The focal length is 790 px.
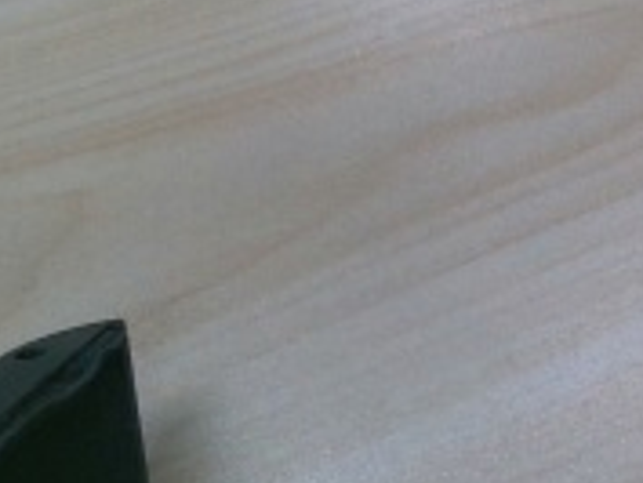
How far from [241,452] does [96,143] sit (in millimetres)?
57

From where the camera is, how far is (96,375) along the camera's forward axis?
3.03 inches

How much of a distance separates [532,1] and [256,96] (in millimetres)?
51

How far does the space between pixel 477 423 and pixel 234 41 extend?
7.8 centimetres

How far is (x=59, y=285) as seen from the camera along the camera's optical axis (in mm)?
120

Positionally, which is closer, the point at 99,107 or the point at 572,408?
the point at 572,408

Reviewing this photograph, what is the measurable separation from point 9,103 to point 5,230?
2.5 cm

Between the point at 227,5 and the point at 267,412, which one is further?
the point at 227,5

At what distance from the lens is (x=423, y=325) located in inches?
4.32

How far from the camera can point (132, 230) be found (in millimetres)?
124

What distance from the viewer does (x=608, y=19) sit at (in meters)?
0.135

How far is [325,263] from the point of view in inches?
4.59

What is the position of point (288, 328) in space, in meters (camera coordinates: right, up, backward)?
(-0.004, -0.012, -0.112)

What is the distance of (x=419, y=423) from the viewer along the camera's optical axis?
0.103 metres

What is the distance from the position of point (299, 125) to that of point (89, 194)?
3.4 centimetres

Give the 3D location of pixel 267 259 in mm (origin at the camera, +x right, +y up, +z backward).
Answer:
(-8, -3, -118)

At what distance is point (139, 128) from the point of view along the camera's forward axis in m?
0.134

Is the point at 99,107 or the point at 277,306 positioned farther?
the point at 99,107

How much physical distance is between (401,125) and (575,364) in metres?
0.048

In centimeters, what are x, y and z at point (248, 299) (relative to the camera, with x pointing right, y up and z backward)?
(-1.0, -0.8, -11.5)

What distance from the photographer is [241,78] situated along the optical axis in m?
0.137
